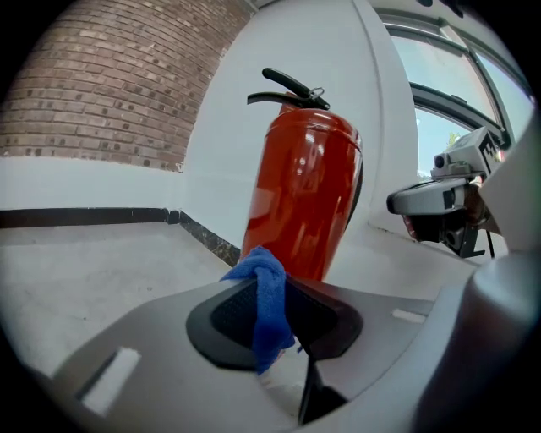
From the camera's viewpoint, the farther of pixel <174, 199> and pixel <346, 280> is pixel <174, 199>.
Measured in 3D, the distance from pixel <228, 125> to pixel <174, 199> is 576 millimetres.
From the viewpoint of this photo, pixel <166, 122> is 565 millimetres away.
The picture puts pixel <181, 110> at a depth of 605 millimetres.
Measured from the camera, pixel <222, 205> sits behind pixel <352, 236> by 243 millimetres.
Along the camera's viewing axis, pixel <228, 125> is 527 millimetres out.
